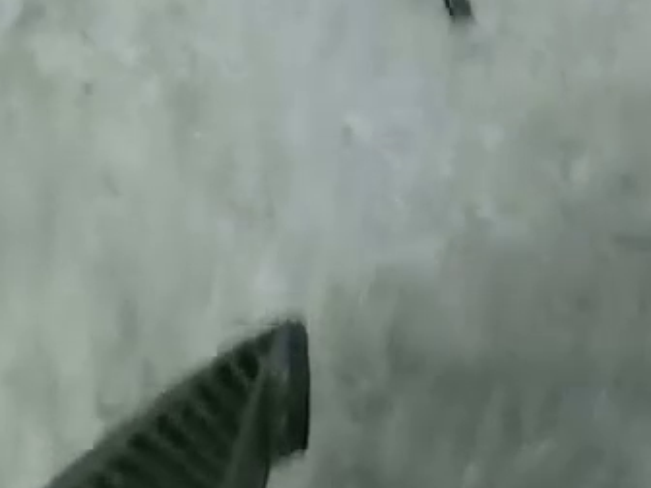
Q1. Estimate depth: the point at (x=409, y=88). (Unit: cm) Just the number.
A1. 18.7

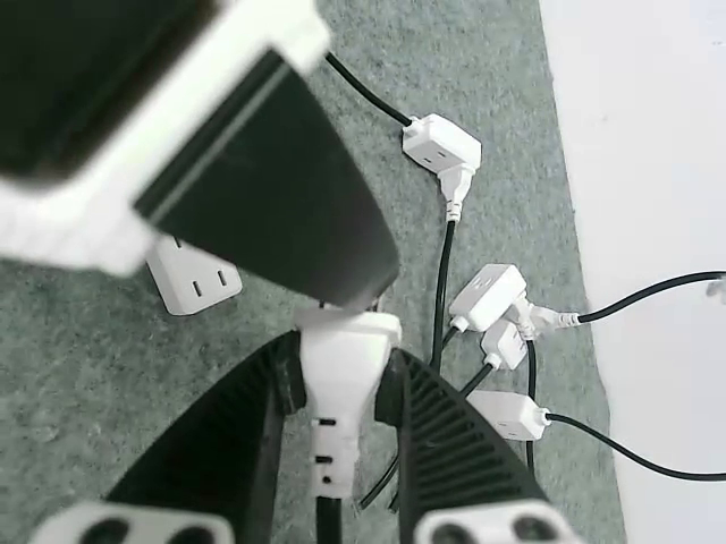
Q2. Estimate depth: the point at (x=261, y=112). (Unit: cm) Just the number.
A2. 6.1

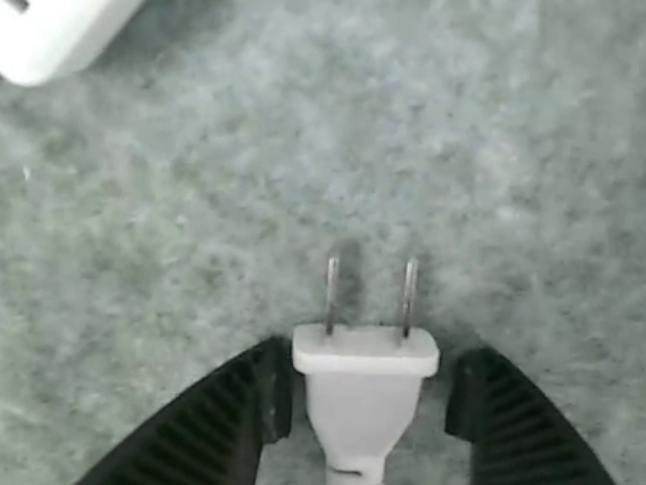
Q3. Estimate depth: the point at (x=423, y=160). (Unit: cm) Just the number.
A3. 10.8

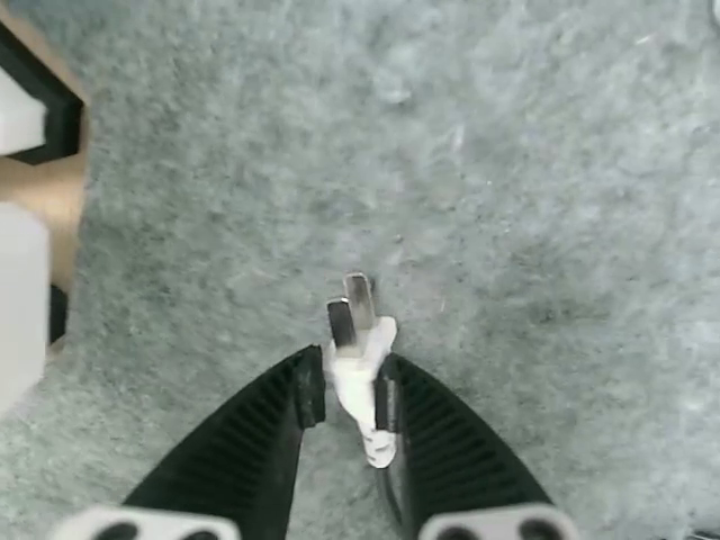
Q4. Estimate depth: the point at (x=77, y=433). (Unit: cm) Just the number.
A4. 16.2

